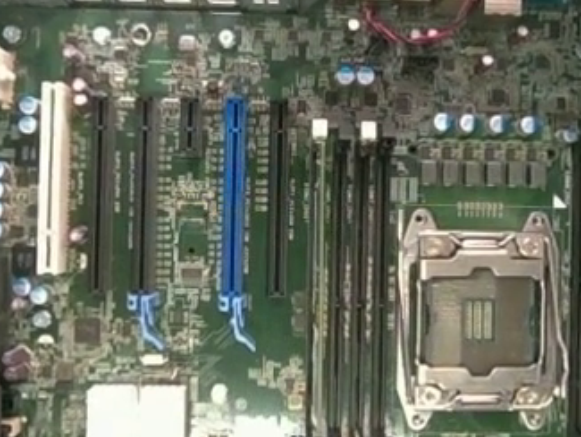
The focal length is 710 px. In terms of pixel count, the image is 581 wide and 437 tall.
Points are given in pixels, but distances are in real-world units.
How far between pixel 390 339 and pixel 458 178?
8.3cm

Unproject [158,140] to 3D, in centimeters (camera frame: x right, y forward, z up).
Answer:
(-6.2, 33.2, 3.7)

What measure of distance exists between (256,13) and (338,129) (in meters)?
0.07

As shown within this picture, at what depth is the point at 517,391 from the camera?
0.33 meters

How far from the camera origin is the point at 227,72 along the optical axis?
0.33 m

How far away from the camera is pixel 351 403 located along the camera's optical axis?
0.33m

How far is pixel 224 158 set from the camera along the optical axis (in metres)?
0.33

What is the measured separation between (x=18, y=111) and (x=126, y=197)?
6.4cm

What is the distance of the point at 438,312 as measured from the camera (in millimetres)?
331

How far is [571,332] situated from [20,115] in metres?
0.28

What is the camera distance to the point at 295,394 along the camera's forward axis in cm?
33.3

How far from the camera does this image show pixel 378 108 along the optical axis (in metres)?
0.33

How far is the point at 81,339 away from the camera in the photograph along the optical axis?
33.2 cm

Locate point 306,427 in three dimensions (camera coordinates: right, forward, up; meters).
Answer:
(0.008, 0.332, -0.097)

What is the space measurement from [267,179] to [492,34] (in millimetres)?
129

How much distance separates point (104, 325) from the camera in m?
0.33

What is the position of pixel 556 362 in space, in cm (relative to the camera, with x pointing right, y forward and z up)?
(12.7, 33.3, -6.8)

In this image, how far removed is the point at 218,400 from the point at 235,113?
0.13 m
